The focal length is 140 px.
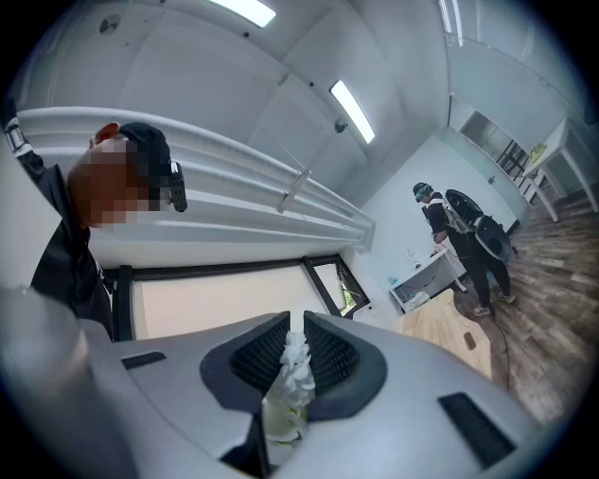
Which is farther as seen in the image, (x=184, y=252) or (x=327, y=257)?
(x=327, y=257)

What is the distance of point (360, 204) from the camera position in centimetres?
311.5

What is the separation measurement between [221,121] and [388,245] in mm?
3327

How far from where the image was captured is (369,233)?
2.92 metres

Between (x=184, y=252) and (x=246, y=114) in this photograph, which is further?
(x=246, y=114)

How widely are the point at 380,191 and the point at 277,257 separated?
8.775ft

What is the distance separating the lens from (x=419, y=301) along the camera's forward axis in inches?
61.86

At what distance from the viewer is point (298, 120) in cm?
164.5

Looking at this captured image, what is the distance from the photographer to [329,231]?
2.04 meters

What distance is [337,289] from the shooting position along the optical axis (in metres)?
2.07

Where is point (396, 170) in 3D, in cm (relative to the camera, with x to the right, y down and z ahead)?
(203.6, -143.5, 250.1)

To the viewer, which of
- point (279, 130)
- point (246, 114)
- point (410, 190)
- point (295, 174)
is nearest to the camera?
point (295, 174)

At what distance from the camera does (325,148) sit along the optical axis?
2228 millimetres

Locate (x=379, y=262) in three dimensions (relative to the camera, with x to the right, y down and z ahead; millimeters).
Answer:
(1661, 476, 2717)

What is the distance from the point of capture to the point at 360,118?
1545mm

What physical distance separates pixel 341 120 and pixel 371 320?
2.38 m

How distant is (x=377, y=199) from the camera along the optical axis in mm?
2826

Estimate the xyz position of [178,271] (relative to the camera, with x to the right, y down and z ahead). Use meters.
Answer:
(-0.824, 0.215, 0.787)

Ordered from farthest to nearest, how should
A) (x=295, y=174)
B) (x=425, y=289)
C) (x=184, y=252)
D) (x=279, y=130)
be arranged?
1. (x=425, y=289)
2. (x=279, y=130)
3. (x=295, y=174)
4. (x=184, y=252)

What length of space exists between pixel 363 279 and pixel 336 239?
0.77 m

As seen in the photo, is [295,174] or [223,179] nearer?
[223,179]

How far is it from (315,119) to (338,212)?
4.636ft

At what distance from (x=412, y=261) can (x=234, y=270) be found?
2.88m
